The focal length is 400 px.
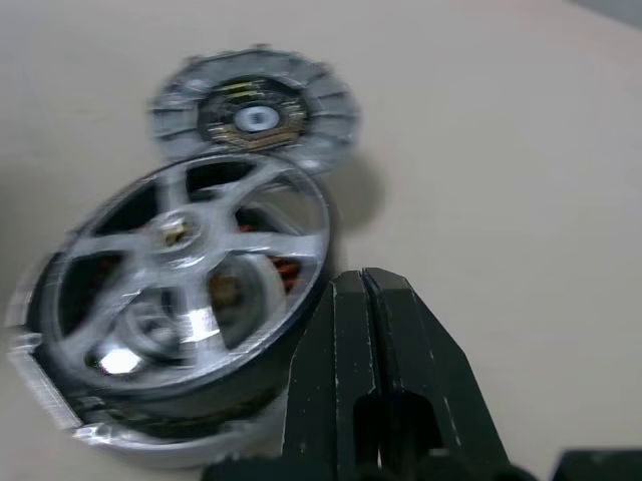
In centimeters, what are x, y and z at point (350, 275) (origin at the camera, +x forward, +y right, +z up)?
(8.9, 0.8, -0.8)

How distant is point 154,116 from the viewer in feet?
0.573

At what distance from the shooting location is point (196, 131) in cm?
17.3

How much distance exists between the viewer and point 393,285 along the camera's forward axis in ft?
0.267

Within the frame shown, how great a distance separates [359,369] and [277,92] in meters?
0.161

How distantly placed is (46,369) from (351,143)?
141 millimetres

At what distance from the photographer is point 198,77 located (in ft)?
0.610

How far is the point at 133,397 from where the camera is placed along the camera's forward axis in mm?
99

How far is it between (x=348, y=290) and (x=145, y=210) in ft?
0.245

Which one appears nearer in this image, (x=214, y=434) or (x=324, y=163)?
(x=214, y=434)

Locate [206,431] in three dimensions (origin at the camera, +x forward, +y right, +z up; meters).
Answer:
(0.109, -0.031, -0.053)

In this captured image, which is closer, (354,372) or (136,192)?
(354,372)

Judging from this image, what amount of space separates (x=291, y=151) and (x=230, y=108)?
4.0cm

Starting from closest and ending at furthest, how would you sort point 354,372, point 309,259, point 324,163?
point 354,372
point 309,259
point 324,163

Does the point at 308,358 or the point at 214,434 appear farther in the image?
the point at 214,434

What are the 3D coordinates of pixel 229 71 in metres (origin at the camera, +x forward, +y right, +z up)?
(0.189, -0.042, 0.082)

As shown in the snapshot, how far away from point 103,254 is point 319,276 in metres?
0.066

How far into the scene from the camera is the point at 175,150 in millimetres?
165

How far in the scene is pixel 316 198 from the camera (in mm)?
110

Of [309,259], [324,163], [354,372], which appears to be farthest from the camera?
[324,163]

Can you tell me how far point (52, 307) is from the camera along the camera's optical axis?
0.355ft

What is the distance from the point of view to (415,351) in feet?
0.215

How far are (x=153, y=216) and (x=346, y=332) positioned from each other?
0.080 meters
